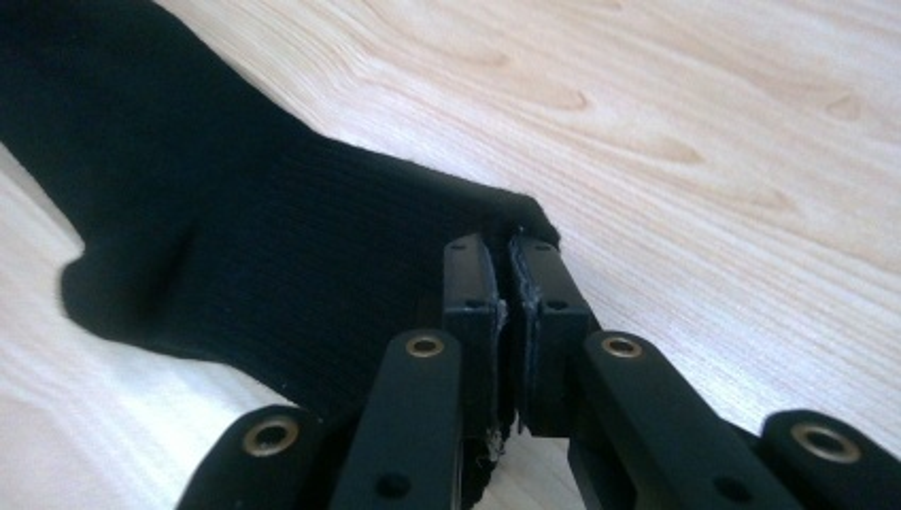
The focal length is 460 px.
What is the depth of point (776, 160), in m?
0.181
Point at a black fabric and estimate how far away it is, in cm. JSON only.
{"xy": [266, 232], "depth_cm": 17.0}
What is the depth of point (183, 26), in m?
0.217
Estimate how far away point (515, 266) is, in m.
0.092
